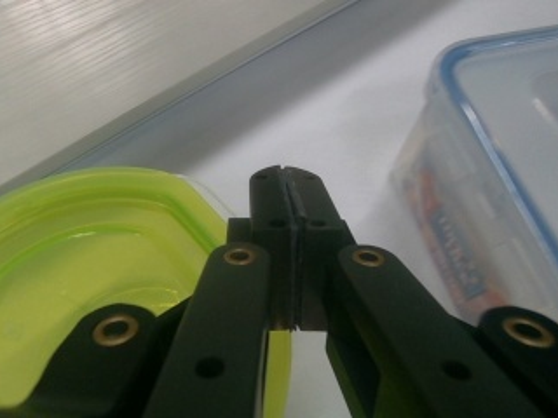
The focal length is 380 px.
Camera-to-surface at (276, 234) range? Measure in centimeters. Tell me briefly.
I'd estimate 8.7 centimeters.

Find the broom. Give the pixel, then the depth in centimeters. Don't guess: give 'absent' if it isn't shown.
absent

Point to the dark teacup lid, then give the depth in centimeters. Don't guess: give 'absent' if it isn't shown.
absent

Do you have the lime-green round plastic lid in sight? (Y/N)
Y

